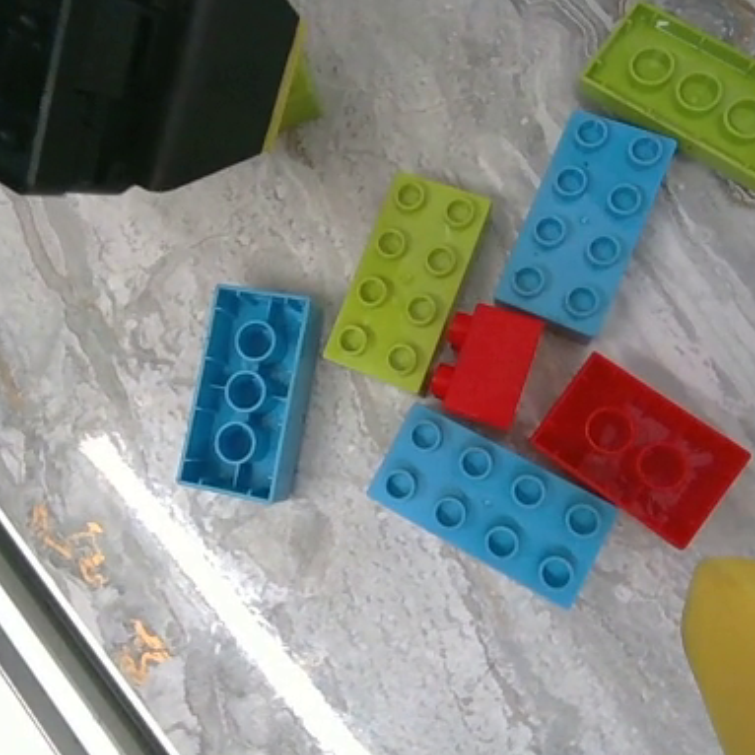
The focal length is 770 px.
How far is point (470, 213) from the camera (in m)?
0.231
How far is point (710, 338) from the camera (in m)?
0.229
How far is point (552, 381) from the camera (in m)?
0.237
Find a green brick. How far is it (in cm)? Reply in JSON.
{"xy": [414, 261], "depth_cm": 23.6}
